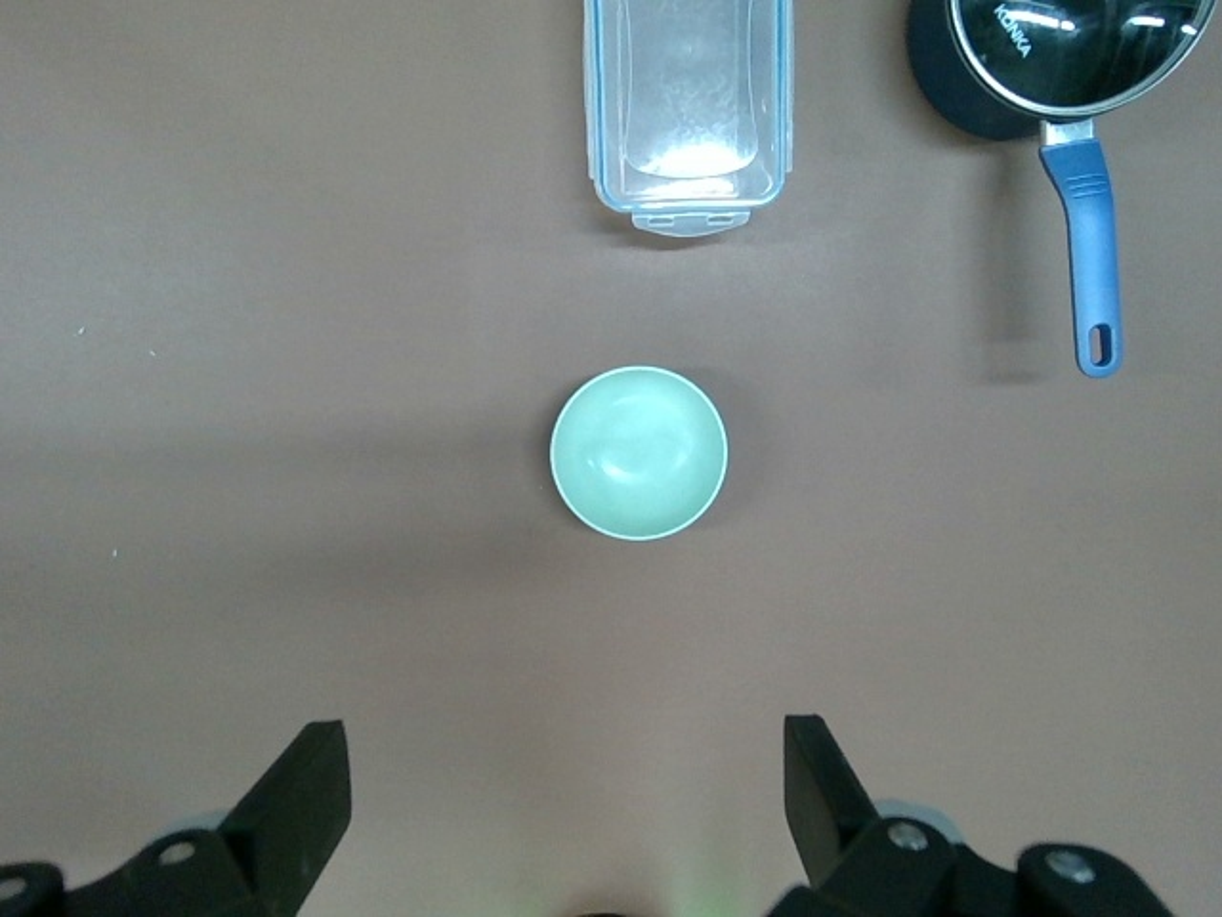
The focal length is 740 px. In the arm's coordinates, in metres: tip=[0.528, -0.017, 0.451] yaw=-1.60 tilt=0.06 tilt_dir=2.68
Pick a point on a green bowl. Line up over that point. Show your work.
Green bowl: at (638, 438)
Where the gripper would land: (611, 440)
Error right in the image ≈ 0.022 m
Error up in the image ≈ 0.001 m
Image right, in the arm's axes = (cos(yaw), sin(yaw)) = (cos(-1.60), sin(-1.60)) = (-0.029, -1.000)
Image up, in the arm's axes = (-sin(yaw), cos(yaw)) = (1.000, -0.029)
Move = error right × image right + error up × image up = 0.022 × (-0.029, -1.000) + 0.001 × (1.000, -0.029) = (0.000, -0.022) m
Target = tip + move = (0.528, -0.017) + (0.000, -0.022) = (0.528, -0.039) m
Distance to move = √(0.000² + (-0.022)²) = 0.022 m
Lined up before moving (within 0.02 m)? 0.022 ≥ 0.02, so no
